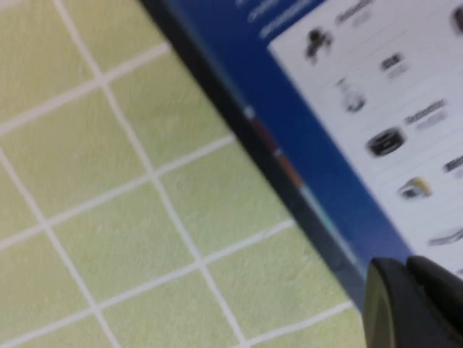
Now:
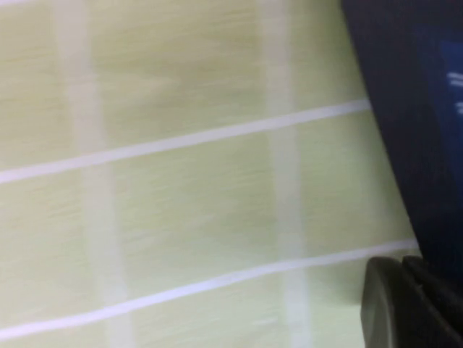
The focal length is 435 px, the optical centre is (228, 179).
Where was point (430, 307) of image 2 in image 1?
on the gripper
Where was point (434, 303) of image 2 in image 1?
on the gripper
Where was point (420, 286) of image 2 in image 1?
on the gripper
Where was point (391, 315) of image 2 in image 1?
on the gripper
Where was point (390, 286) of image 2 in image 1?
on the gripper
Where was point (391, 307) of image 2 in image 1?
on the gripper
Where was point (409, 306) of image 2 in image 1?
on the gripper
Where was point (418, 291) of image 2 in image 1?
on the gripper
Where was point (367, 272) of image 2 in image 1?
on the gripper
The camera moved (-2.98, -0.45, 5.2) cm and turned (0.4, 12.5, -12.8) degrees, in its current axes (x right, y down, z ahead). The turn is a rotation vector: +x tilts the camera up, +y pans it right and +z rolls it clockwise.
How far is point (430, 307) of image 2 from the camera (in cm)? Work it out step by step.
In image 1: it moves with the camera, so can't triangulate
Depth by eye ~ 8.5 cm
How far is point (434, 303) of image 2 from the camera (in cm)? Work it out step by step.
In image 1: it moves with the camera, so can't triangulate
Depth by eye ~ 9.1 cm
